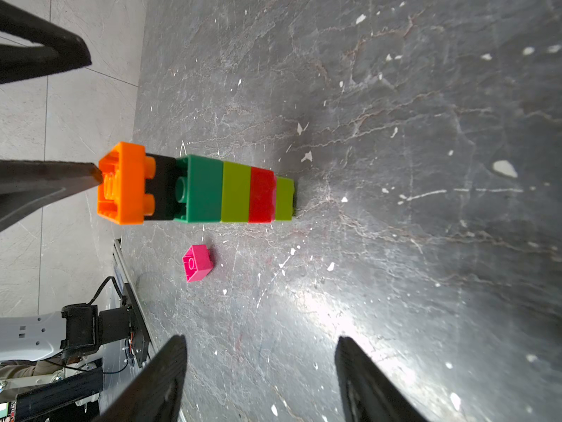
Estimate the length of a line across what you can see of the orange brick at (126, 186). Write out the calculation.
Physical size ≈ 3.2 cm
Endpoints: (126, 224), (127, 143)
Apparent size = √((127 - 126)² + (224 - 143)²) = 81 px
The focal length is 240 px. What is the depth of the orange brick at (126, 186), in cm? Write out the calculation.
Distance = focal length · physical size / apparent size = 240 · 3.2 / 81 = 9.5 cm
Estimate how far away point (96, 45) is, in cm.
59.3
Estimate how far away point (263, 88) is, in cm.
23.1
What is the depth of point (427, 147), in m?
0.128
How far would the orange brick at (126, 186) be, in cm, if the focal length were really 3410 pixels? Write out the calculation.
Distance = focal length · physical size / apparent size = 3410 · 3.2 / 81 = 134.7 cm
